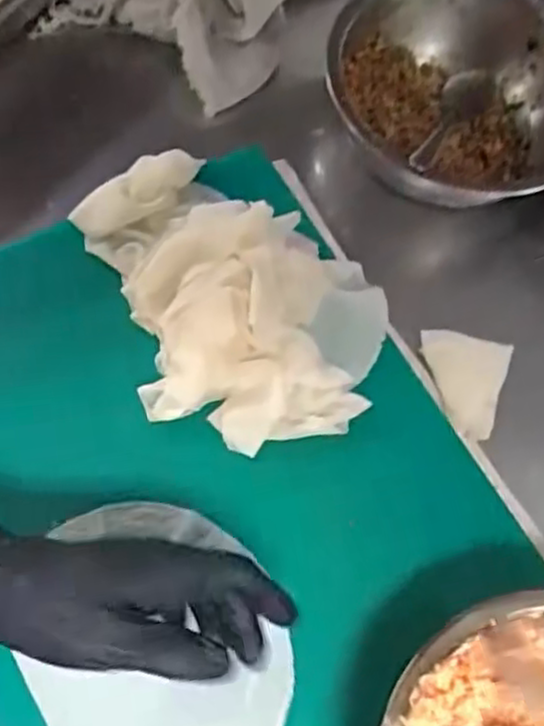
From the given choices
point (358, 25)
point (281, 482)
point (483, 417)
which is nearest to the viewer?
point (281, 482)

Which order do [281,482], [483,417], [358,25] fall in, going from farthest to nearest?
[358,25]
[483,417]
[281,482]

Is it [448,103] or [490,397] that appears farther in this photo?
[448,103]

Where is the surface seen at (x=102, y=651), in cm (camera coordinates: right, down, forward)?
(-7.5, 12.6, 30.4)

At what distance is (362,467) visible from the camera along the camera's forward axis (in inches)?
19.33

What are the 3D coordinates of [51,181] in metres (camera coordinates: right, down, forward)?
(-0.176, -0.140, 0.569)

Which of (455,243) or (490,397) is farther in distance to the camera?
(455,243)

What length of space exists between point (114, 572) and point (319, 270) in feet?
0.931

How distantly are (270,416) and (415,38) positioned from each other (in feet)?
1.216

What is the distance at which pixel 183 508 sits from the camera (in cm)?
45.6

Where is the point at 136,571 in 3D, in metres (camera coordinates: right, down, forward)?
(-0.067, 0.100, 0.338)

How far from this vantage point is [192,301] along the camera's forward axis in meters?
0.489

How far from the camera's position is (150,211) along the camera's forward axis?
53.7cm

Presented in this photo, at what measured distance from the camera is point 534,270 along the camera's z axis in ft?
2.198

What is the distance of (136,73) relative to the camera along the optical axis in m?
0.645

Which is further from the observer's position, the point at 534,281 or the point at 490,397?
the point at 534,281

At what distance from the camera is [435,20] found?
25.67 inches

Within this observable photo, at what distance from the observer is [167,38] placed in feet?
2.082

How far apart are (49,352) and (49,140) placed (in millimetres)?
205

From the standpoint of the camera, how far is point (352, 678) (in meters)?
0.437

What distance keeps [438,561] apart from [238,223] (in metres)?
0.257

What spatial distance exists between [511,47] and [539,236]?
0.155 m
